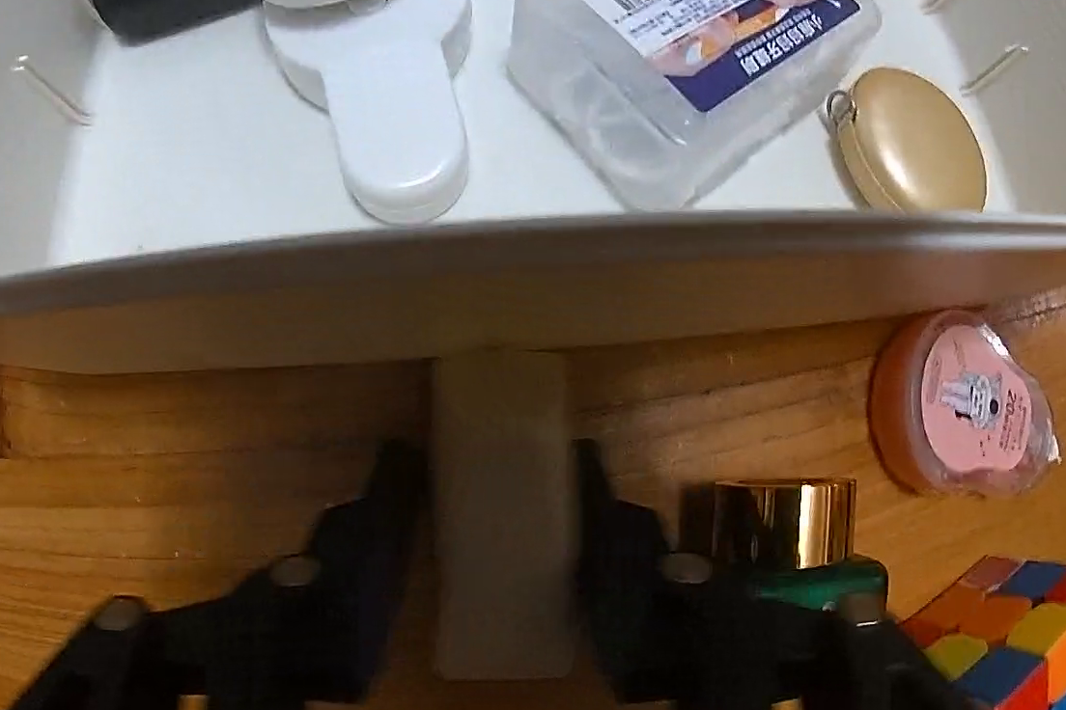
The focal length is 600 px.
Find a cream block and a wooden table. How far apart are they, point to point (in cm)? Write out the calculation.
Cream block: pixel (499, 512), depth ≈ 10.2 cm
Wooden table: pixel (99, 512), depth ≈ 11.9 cm
Difference across the image ≈ 10.0 cm
Depth difference = 11.9 - 10.2 = 1.7 cm
Distance = √(difference across the image² + depth difference²) = √(10.0² + 1.7²) = 10.1 cm
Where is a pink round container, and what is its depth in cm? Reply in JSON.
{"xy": [960, 415], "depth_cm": 10.8}
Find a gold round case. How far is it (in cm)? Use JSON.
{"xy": [909, 145], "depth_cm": 12.4}
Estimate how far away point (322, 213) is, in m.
0.134
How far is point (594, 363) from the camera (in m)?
0.128
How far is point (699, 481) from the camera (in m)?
0.122
